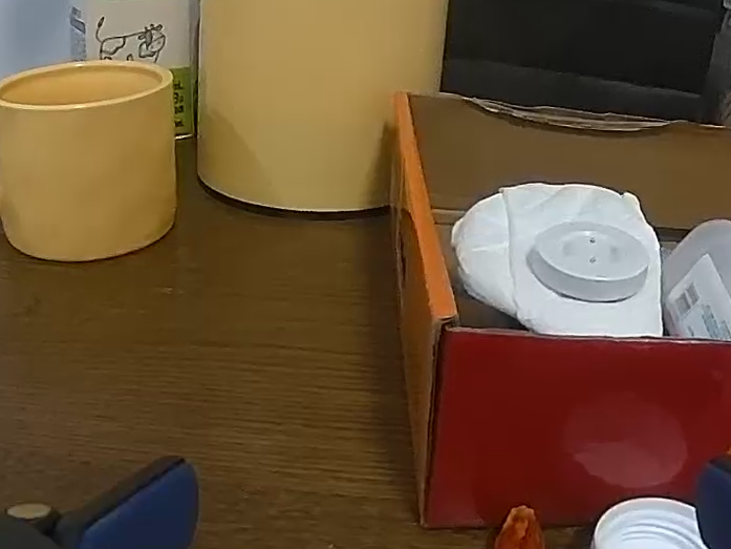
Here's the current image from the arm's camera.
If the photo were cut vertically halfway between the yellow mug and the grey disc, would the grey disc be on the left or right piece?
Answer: right
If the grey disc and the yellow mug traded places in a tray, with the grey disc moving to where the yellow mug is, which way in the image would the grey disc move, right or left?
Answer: left
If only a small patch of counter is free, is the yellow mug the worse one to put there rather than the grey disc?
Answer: yes
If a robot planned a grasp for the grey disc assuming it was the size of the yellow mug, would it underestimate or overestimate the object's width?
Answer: overestimate
